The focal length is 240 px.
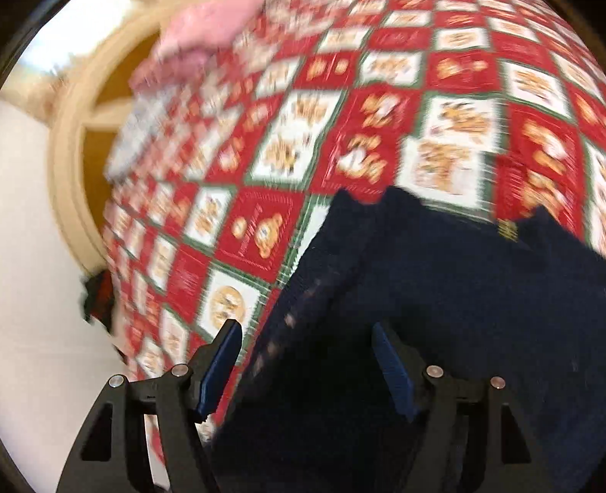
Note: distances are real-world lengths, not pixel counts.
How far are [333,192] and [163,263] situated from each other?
30.4cm

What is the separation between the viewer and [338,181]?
0.22 meters

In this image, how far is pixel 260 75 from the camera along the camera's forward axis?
36.6 centimetres

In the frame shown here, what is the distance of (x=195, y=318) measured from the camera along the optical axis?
26.9 cm

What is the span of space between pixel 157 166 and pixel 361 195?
0.55 metres

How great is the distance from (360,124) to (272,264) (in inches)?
6.88

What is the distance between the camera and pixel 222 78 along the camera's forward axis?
1.534 ft

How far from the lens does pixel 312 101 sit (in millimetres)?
271

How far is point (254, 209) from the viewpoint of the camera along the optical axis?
26.1 cm

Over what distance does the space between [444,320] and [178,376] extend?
0.14m

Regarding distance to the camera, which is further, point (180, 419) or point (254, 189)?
point (254, 189)

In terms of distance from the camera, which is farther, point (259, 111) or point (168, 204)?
point (168, 204)

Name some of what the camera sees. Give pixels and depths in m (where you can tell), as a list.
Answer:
- sweater (455,303): 0.122 m
- white floor (41,265)

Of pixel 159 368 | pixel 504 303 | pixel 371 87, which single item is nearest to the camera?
pixel 504 303

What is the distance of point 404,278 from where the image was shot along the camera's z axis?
5.50 inches

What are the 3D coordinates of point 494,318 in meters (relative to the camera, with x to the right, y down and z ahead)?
(0.121, 0.043, 0.106)

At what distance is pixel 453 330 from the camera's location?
0.382 ft

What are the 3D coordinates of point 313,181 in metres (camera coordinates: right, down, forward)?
(0.010, -0.066, 0.233)
